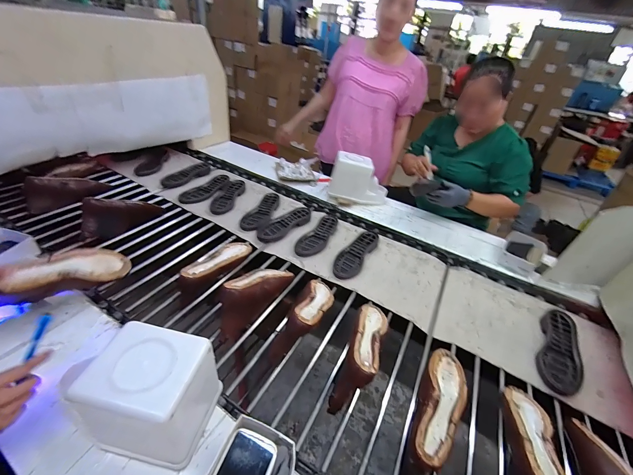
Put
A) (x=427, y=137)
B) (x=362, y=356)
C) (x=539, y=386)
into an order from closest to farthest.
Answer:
(x=362, y=356), (x=539, y=386), (x=427, y=137)

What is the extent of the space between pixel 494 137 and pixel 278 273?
1.03 meters

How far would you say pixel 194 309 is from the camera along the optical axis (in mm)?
765

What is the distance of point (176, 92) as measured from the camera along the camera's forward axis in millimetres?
1353

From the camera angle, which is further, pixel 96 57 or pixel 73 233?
pixel 96 57

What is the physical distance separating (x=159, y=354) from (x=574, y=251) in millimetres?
1100

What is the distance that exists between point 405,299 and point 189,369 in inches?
25.49

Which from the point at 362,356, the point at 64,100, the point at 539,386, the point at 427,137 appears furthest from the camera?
the point at 427,137

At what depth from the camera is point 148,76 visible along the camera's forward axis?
125.0cm

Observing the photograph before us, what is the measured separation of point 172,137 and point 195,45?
436mm

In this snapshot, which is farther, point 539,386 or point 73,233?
point 73,233

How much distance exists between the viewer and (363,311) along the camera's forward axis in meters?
0.72

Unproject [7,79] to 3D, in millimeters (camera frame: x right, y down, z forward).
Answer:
(-932, -476, 863)

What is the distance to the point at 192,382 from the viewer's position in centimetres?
42.4

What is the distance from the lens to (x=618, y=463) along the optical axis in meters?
0.51

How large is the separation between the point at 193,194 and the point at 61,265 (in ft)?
2.13

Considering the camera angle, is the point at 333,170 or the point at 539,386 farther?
the point at 333,170

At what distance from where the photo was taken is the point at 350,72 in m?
1.34

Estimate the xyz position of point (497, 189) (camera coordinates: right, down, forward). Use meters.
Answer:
(0.756, -0.200, 1.197)

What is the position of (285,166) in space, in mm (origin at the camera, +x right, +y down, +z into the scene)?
(-160, -360, 1458)

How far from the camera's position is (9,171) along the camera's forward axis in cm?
99.6

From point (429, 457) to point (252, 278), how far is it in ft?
1.72

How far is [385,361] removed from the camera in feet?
2.88
